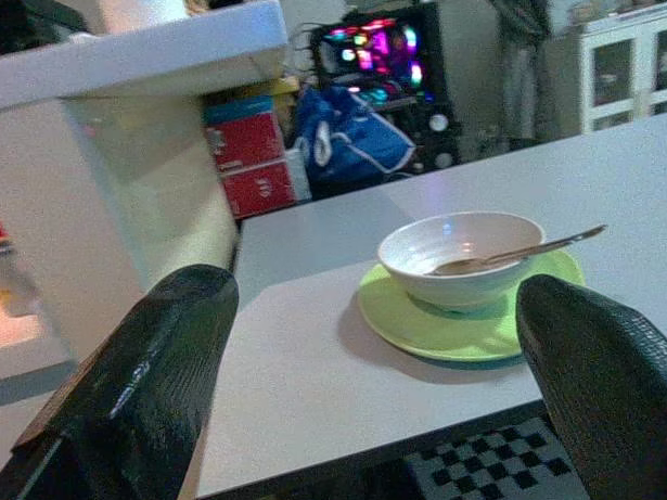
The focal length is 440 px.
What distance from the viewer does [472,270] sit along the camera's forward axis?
41.6cm

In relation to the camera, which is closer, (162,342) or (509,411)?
(162,342)

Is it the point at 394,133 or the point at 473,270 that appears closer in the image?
the point at 473,270

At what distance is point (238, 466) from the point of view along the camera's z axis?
0.319 metres

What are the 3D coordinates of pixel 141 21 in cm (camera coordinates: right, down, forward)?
(-18.0, -21.5, 41.7)

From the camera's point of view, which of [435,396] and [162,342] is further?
[435,396]

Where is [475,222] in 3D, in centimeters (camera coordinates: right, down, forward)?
(14.9, -2.8, 45.9)

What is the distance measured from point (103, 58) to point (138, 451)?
1.247 feet

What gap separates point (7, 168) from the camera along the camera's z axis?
1.234ft

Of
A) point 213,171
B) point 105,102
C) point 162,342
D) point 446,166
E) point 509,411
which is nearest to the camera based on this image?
point 162,342

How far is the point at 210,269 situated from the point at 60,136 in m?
0.360

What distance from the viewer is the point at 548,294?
8.8 centimetres

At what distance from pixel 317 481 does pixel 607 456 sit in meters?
0.270

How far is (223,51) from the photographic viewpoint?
37.3 cm

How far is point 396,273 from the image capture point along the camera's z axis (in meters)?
0.393

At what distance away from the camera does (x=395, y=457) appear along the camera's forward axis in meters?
0.296

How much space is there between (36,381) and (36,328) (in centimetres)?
6.1

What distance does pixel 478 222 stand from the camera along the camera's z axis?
45.8 centimetres

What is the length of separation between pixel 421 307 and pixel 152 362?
37.5 cm

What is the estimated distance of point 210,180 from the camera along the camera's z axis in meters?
0.886

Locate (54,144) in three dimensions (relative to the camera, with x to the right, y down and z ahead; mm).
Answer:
(-234, -88, 375)

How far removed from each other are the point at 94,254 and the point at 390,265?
0.883ft

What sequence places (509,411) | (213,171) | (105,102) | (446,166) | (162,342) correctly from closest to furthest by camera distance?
(162,342)
(509,411)
(105,102)
(213,171)
(446,166)
